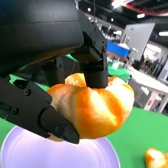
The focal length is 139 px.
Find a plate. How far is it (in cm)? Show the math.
Pixel: (25, 154)
Opposite edges: (1, 147), (113, 147)
Span in pixels = 113 − 1 = 112 px
Physical span ≈ 19.3 cm
Depth = focal length × physical span ÷ span in pixels = 139 × 19.3 ÷ 112 = 24.0 cm
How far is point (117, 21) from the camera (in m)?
5.501
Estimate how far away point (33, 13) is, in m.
0.062
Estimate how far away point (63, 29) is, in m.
0.075
